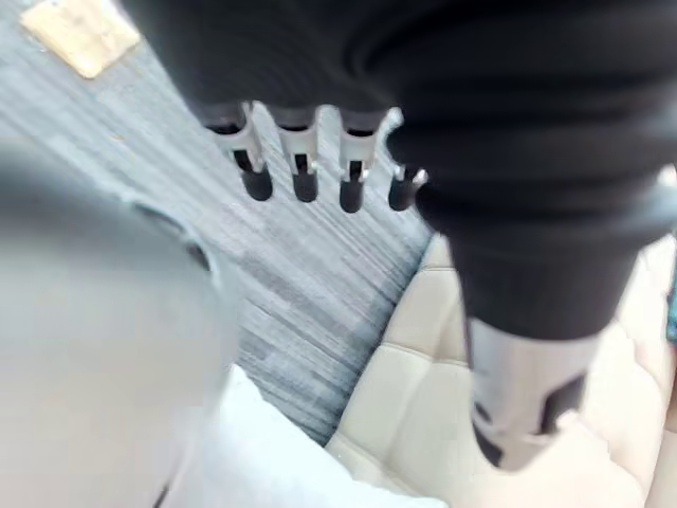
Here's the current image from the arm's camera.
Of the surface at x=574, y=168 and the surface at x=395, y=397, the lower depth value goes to the surface at x=574, y=168.
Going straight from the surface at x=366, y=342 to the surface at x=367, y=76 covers 650 millimeters.
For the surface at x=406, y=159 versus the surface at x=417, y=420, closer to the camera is the surface at x=406, y=159.
